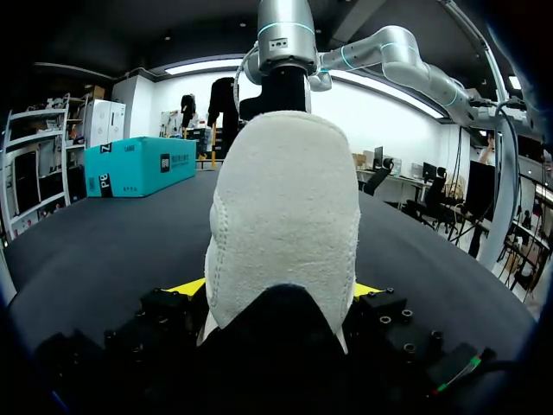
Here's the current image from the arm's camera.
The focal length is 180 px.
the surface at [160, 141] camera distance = 0.420 metres
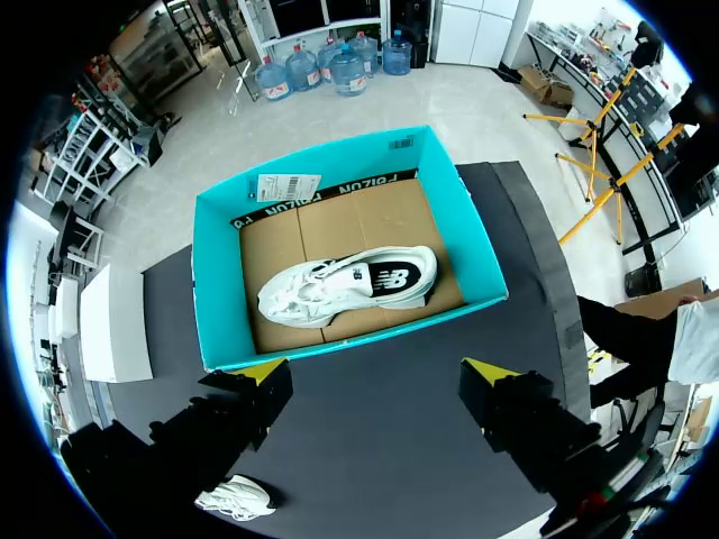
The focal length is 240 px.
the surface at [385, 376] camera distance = 0.379 metres
